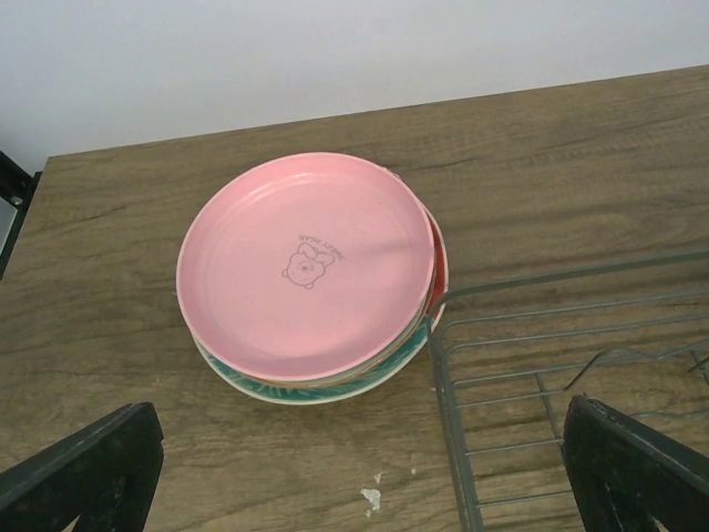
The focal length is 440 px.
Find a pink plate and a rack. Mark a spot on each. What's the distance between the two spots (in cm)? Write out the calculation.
Pink plate: at (306, 259), depth ≈ 35.5 cm
Rack: at (616, 331), depth ≈ 32.6 cm
Gap across the image ≈ 24.4 cm
Depth gap = 35.5 − 32.6 = 2.9 cm
Straight-line distance = √(gap across the image² + depth gap²) = √(24.4² + 2.9²) = 24.6 cm
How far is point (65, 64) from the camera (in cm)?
40.3
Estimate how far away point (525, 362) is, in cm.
32.3
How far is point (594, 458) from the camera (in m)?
0.082
